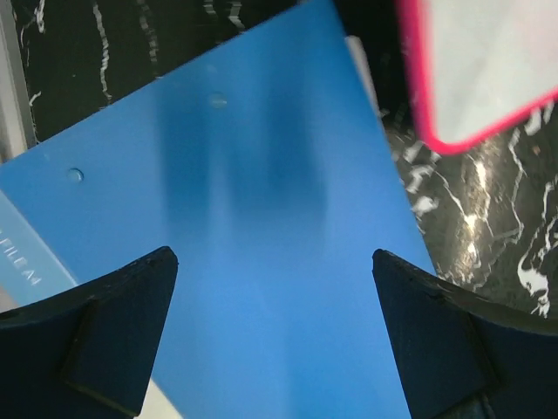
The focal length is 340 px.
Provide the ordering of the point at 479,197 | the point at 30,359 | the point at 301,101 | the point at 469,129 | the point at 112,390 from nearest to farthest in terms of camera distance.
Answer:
the point at 30,359, the point at 112,390, the point at 469,129, the point at 301,101, the point at 479,197

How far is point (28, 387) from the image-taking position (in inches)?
2.49

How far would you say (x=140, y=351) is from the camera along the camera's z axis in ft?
0.363

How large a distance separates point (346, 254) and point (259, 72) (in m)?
0.119

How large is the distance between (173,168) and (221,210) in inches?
1.40

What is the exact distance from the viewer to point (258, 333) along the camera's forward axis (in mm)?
223

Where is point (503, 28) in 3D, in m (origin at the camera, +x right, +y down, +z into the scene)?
(0.085, -0.070, 0.128)

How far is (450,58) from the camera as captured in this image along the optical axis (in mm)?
129

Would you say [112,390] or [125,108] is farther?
[125,108]

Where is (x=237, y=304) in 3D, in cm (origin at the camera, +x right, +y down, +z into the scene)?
(-2.7, 5.8, 21.5)

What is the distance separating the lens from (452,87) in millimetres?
140

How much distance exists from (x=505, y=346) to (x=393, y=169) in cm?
14.9

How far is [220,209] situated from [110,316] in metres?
0.110

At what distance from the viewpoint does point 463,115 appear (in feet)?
0.502

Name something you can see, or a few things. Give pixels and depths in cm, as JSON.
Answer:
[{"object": "blue folder", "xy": [261, 175], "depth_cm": 19.2}]

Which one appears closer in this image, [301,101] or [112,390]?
[112,390]

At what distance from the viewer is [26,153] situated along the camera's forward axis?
176mm

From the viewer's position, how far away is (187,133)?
0.181 metres
